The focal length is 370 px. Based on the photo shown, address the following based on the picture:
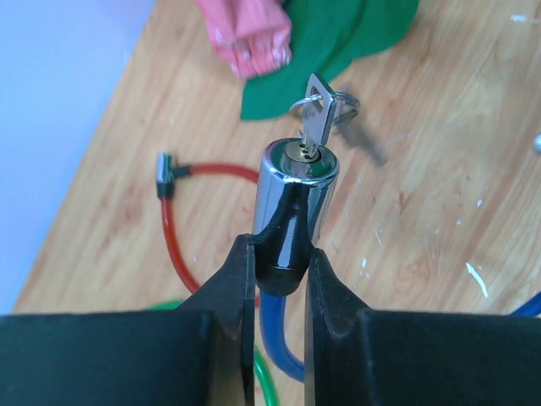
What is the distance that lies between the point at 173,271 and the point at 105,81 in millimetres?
341

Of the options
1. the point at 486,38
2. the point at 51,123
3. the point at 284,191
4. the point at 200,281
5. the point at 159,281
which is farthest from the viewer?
the point at 51,123

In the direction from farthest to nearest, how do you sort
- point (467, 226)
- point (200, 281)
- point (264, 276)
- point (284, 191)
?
1. point (200, 281)
2. point (467, 226)
3. point (264, 276)
4. point (284, 191)

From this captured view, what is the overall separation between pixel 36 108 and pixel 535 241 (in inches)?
25.41

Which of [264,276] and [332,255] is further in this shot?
[332,255]

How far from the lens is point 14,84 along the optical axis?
0.51 meters

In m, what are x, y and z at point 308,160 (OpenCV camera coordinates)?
(0.012, -0.013, 0.113)

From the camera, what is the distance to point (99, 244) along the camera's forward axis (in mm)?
561

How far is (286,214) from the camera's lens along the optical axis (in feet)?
0.38

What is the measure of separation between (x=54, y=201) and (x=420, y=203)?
1.872 ft

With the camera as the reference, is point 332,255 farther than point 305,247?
Yes

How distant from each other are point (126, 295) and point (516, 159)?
50.1cm

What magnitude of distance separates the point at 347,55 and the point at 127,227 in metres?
0.38

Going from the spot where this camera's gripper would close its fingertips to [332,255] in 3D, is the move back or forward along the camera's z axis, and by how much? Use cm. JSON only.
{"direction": "forward", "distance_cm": 24.5}

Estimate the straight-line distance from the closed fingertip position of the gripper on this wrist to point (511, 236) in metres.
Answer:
0.27

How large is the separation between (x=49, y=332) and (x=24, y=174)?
0.64 m

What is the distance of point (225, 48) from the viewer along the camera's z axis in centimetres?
42.5

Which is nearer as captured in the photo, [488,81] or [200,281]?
[488,81]

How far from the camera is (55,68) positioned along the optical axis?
21.43 inches

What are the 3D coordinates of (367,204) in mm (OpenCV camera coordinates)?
(104, 1, 387)

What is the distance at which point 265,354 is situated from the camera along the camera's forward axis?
407 mm

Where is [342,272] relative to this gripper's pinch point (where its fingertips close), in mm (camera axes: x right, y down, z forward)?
(70, 54, 236)

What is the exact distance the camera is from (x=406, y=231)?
0.36 m

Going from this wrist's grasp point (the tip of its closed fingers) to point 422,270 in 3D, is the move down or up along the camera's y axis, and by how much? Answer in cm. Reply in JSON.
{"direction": "down", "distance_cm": 4.6}

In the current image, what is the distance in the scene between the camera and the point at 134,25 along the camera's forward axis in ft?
1.98

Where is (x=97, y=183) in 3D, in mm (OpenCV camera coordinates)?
(-272, -30, 587)

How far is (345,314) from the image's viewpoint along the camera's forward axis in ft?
0.26
